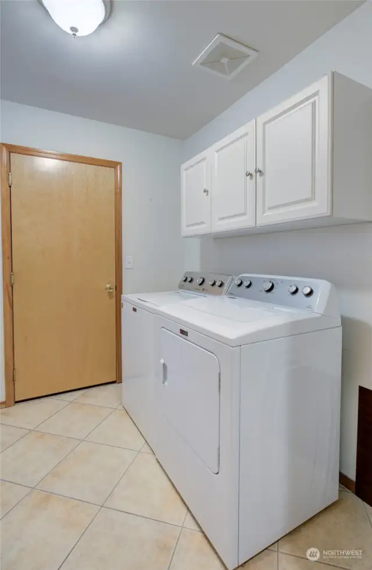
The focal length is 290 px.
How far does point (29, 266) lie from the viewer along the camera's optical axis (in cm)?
235

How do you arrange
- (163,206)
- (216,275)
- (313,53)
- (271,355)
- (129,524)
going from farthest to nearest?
(163,206), (216,275), (313,53), (129,524), (271,355)

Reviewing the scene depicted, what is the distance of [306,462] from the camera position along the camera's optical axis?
126 centimetres

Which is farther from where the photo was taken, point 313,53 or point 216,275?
point 216,275

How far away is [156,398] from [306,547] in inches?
35.5

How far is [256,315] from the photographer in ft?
4.28

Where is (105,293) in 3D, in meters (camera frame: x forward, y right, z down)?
(2.66, -0.73, 0.08)

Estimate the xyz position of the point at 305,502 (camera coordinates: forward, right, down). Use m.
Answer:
(1.28, 0.52, 0.95)

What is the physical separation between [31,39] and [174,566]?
2556mm

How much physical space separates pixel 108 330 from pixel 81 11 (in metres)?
2.15

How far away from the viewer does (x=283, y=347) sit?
44.9 inches

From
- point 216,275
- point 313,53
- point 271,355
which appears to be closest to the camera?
point 271,355

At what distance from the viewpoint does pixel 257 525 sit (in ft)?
3.72

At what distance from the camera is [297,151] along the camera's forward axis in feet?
4.29

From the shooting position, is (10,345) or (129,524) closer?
(129,524)

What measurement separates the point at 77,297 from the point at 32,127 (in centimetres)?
139

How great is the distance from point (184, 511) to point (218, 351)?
0.87m

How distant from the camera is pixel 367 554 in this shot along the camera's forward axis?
1.17 metres

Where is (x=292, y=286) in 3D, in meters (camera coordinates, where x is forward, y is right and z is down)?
(1.48, 0.53, 0.01)

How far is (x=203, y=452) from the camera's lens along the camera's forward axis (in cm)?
120

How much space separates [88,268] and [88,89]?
1.33 m

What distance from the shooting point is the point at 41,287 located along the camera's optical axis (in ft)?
7.89

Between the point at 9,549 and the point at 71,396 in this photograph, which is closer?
the point at 9,549
